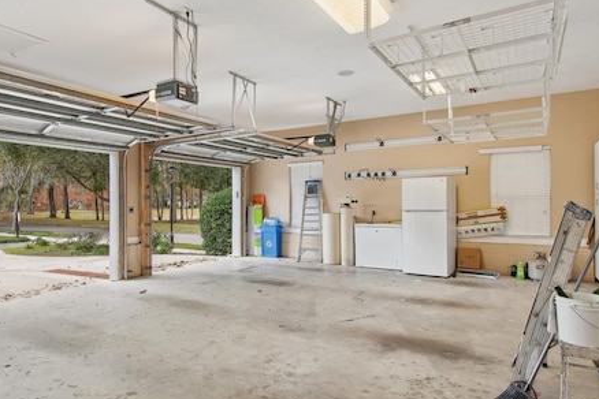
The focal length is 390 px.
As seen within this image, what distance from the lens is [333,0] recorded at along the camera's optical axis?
295 cm

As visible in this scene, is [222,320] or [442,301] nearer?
[222,320]

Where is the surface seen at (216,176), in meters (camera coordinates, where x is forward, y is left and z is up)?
(14.98, 3.26, 0.88)

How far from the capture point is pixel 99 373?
3015 mm

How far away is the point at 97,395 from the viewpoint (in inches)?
105

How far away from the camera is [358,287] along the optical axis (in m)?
6.16

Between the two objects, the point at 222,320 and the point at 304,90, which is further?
the point at 304,90

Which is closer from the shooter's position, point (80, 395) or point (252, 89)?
point (80, 395)

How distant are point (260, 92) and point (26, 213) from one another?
3093cm

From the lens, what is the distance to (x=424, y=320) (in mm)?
4502

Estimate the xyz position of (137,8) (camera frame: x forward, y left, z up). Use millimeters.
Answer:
(3314, 1428, 1673)

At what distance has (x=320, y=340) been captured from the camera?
3807mm

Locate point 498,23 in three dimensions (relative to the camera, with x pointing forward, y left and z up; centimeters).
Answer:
(350, -174, 154)

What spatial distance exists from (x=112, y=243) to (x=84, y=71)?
3.12 m

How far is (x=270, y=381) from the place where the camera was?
2.94m

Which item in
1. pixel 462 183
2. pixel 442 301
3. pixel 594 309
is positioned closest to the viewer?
pixel 594 309

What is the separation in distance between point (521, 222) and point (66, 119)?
731 centimetres

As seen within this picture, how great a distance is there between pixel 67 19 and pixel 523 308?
235 inches

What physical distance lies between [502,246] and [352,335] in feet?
14.4

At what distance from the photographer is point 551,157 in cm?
670

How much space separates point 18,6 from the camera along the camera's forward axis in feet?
10.5

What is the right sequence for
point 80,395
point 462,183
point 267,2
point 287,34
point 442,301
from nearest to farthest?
point 80,395, point 267,2, point 287,34, point 442,301, point 462,183

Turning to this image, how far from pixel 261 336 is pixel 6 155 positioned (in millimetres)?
12315
